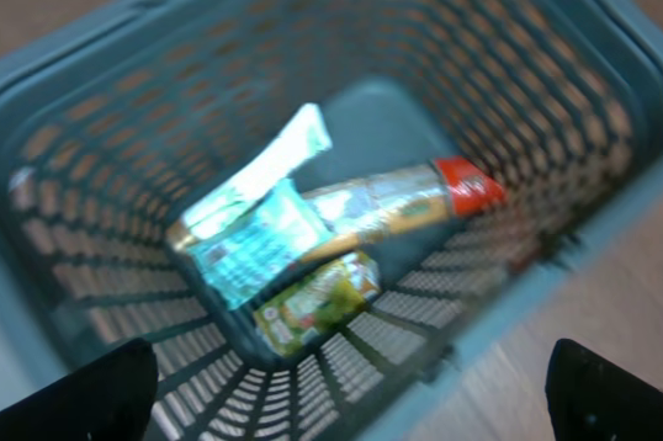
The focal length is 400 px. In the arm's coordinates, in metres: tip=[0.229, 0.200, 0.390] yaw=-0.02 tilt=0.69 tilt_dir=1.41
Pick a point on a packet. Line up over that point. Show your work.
Packet: pixel (309, 307)
Going straight down, the gripper lands at: (305, 322)
Offset right in the picture ≈ 0.004 m
Offset up in the picture ≈ 0.015 m
Picture right, in the arm's axes = (cos(yaw), sin(yaw)) = (cos(-0.02), sin(-0.02)) = (1.000, -0.020)
Picture up, in the arm's axes = (-sin(yaw), cos(yaw)) = (0.020, 1.000)
Move = offset right · picture right + offset up · picture up = 0.004 · (1.000, -0.020) + 0.015 · (0.020, 1.000) = (0.004, 0.015) m
New position = tip + move = (0.229, 0.200) + (0.004, 0.015) = (0.233, 0.215) m
Length of the move = √(0.004² + 0.015²) = 0.016 m
Lined up before the move (within 0.02 m)? 0.016 < 0.02, so yes
